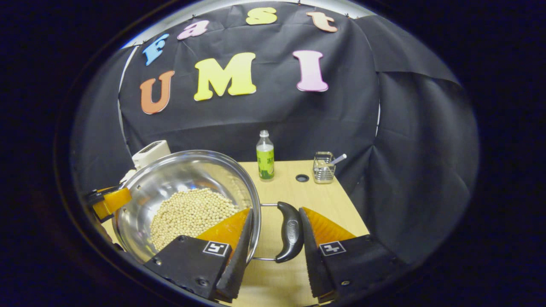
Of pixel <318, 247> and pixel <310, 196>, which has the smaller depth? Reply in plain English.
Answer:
Of pixel <318, 247> and pixel <310, 196>, the lower depth value goes to pixel <318, 247>.
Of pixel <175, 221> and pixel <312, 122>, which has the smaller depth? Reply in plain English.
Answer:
Of pixel <175, 221> and pixel <312, 122>, the lower depth value goes to pixel <175, 221>.
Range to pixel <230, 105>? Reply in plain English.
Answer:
The depth of pixel <230, 105> is 657 mm.
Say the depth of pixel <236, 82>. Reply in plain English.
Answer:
The camera sees pixel <236, 82> at a depth of 612 mm.
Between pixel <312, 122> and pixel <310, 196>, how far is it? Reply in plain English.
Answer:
From pixel <310, 196> to pixel <312, 122> it is 461 mm.
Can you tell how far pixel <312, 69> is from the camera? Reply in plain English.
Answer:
Relative to the camera, pixel <312, 69> sits at a depth of 564 mm.
